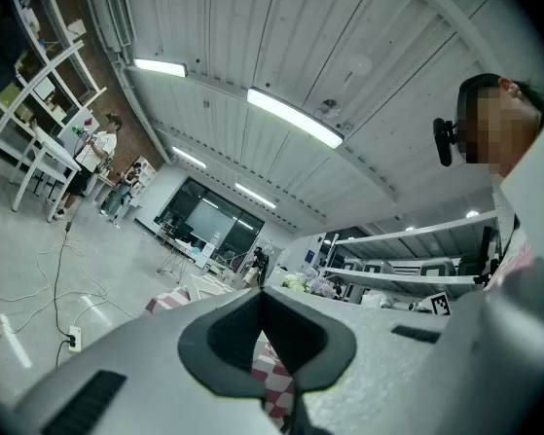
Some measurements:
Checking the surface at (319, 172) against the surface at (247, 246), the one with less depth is the surface at (319, 172).
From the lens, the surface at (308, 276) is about 2.1 ft away.
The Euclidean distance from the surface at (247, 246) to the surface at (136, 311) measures 13.6 ft.
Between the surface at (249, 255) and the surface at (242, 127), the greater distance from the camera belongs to the surface at (249, 255).
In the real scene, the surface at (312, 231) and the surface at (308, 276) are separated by 13.5 ft, point to point.
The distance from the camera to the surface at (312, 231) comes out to 15.1 ft.
